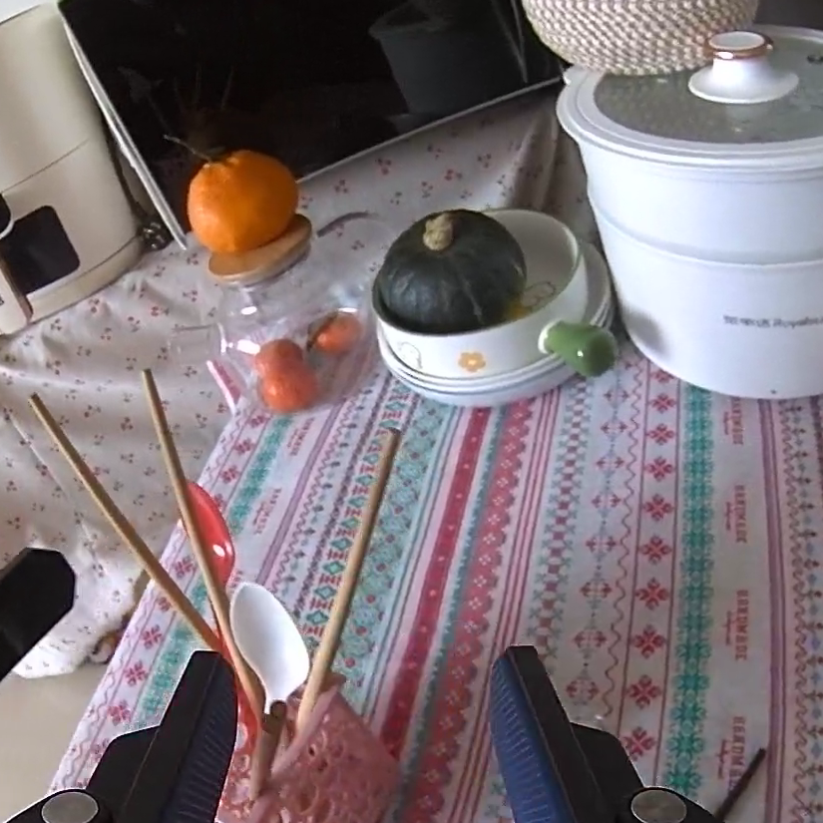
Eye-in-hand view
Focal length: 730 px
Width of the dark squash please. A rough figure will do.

About 0.10 m across.

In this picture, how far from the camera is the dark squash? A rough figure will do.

It's about 0.47 m away.

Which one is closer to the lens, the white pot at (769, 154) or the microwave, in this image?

the white pot

